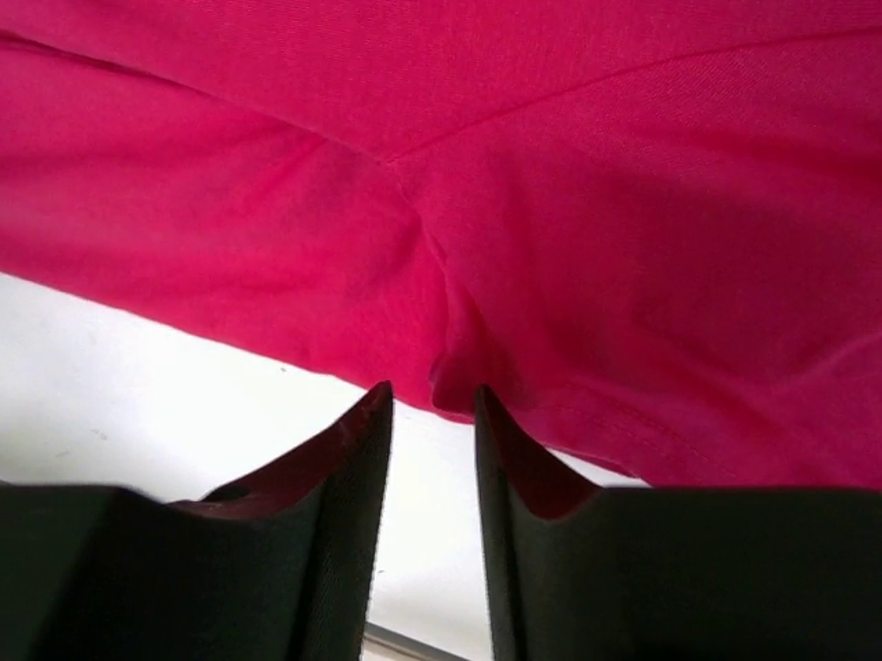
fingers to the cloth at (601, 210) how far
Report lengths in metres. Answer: Distance from the fingertips to the cloth at (601, 210): 0.066 meters.
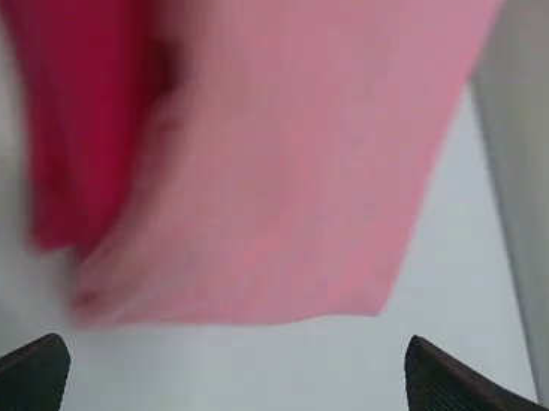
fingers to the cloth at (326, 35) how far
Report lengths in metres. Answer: Distance from the fingertips to the cloth at (326, 35): 0.148 meters.
